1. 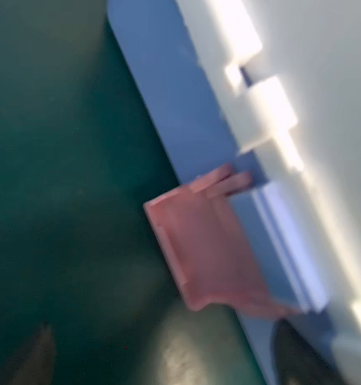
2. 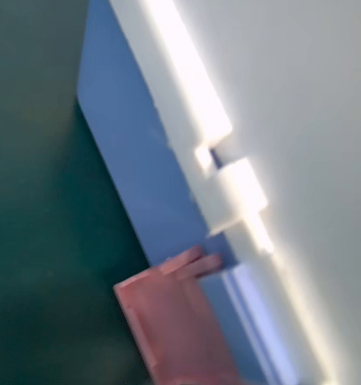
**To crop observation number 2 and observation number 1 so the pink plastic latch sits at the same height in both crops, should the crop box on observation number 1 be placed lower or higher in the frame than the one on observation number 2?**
higher

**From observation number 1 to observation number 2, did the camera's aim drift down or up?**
up

